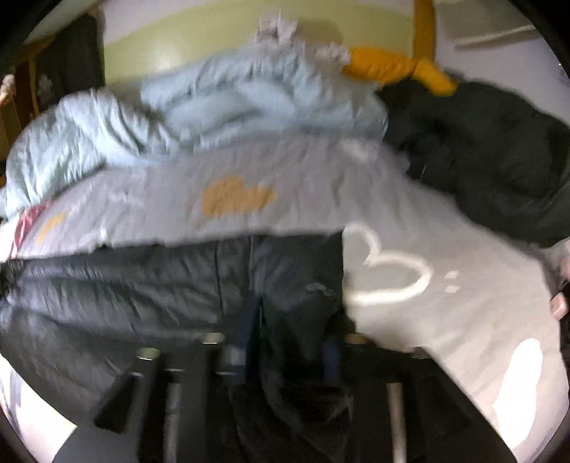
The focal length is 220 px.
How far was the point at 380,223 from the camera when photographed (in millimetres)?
282

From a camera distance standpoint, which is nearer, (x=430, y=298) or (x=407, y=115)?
(x=430, y=298)

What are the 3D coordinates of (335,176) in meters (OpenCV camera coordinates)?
(0.092, -0.116, 0.380)

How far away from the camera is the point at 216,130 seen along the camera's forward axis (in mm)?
503

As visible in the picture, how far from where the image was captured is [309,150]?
0.468 m

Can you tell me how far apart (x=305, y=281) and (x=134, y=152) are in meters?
0.544

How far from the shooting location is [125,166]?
478mm

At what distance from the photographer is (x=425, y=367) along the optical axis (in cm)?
5.5

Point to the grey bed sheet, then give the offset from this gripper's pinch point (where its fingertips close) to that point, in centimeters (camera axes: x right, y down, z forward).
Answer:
(302,171), offset (3.3, -16.6, 26.9)

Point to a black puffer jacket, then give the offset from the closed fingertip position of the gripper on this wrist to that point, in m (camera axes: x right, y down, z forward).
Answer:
(149, 285), offset (-0.137, 0.009, 0.058)

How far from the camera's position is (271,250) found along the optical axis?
0.190m

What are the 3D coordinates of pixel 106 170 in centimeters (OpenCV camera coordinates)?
(-60.1, -23.6, 52.6)

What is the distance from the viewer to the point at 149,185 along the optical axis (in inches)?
16.44

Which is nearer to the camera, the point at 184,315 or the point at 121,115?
the point at 184,315

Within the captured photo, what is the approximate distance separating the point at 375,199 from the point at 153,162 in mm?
516

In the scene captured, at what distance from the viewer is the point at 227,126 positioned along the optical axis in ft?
1.670

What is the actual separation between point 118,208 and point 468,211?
0.681 m

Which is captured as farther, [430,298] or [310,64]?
[310,64]

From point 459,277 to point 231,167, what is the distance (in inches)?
17.43
